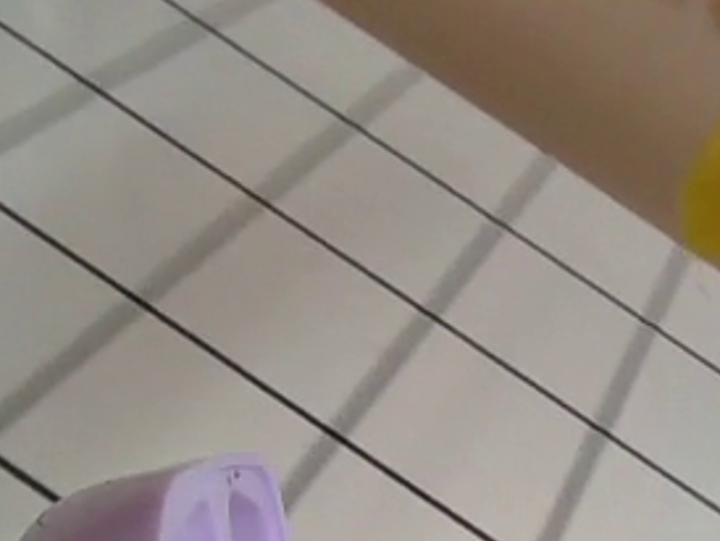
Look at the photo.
### Let me check the distance from point [124, 195] to point [663, 303].
a: 21.4 inches b: 6.5 inches c: 3.6 inches d: 11.8 inches
d

### Need the closer of point [440, 116] and point [511, 445] to the camera.
a: point [511, 445] b: point [440, 116]
a

### Determine the distance from point [440, 116] to point [174, 481].
a: 22.5 inches b: 12.9 inches c: 7.3 inches
a

### Who is nearer to the camera, point [174, 481] or point [663, 303]?
a: point [174, 481] b: point [663, 303]
a

